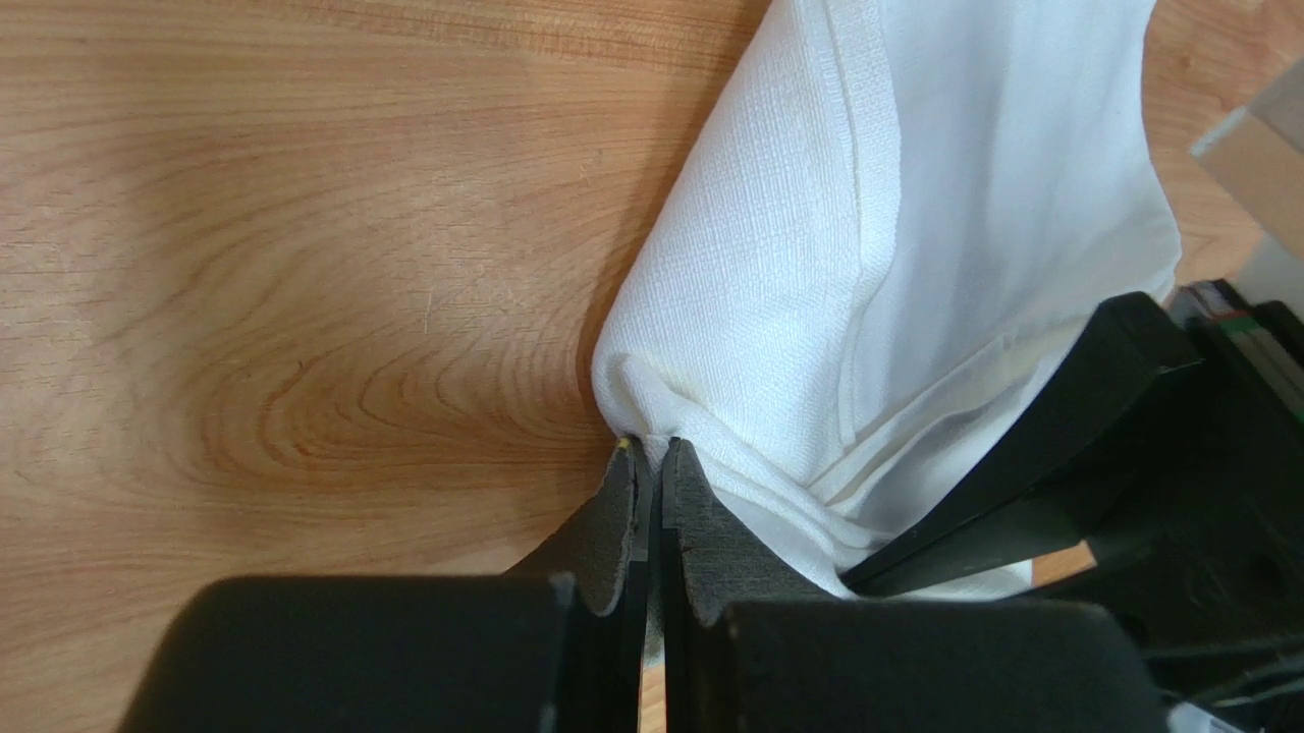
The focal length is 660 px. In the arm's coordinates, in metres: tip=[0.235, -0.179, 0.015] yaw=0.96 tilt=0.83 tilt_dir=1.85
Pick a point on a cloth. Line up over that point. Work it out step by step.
Cloth: at (917, 207)
Spot straight below the gripper: (636, 445)
Offset right in the image ~ 0.095 m
Offset up in the image ~ 0.054 m
Image right, in the arm's axes = (cos(yaw), sin(yaw)) = (cos(0.96), sin(0.96)) = (0.574, 0.819)
Image up, in the arm's axes = (-sin(yaw), cos(yaw)) = (-0.819, 0.574)
Move = offset right * image right + offset up * image up = 0.095 * (0.574, 0.819) + 0.054 * (-0.819, 0.574) = (0.010, 0.109) m
Target = tip + move = (0.235, -0.179) + (0.010, 0.109) = (0.245, -0.070) m
Distance to move = sqrt(0.010**2 + 0.109**2) = 0.109 m
Already lined up (within 0.02 m)? 0.109 >= 0.02, so no
